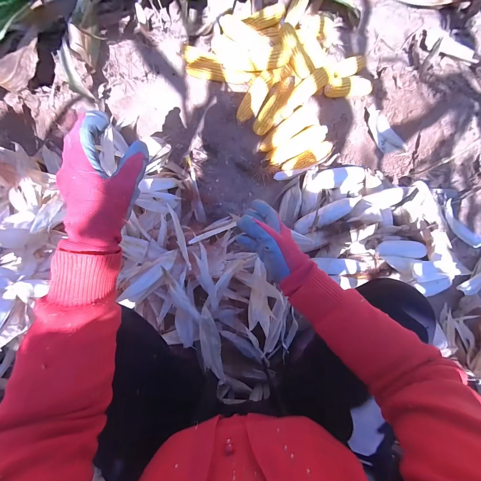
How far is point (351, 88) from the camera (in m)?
0.78
